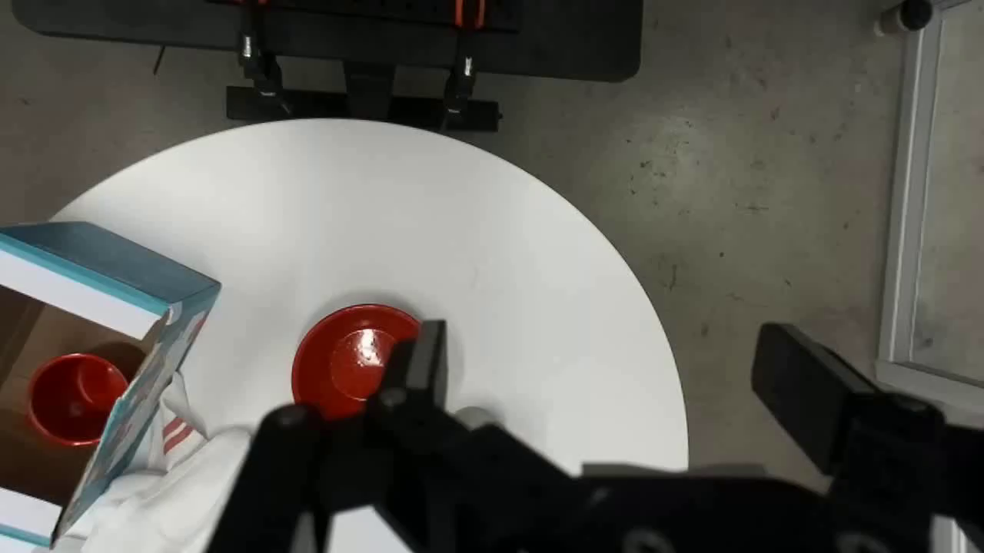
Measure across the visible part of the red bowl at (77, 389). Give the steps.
Actual span ≈ 8.9 cm
Edge pixels: (50, 438), (93, 356)
Span in pixels = √((93 - 50)² + (438 - 356)²) = 93 px
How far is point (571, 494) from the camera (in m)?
0.083
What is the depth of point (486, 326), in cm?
70.0
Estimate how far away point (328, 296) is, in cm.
65.9
